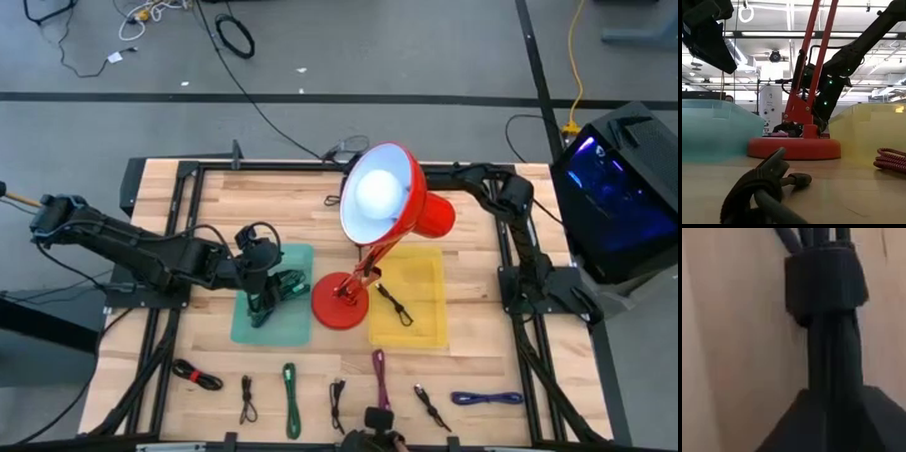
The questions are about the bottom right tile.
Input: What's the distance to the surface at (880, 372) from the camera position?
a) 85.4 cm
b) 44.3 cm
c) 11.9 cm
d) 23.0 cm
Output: c
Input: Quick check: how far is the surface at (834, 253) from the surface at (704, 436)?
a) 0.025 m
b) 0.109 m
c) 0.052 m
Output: c
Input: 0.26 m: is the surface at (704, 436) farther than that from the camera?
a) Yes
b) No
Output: b
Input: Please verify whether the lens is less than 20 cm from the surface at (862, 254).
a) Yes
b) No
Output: a
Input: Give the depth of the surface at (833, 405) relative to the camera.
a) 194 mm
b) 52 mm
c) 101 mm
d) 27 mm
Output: c
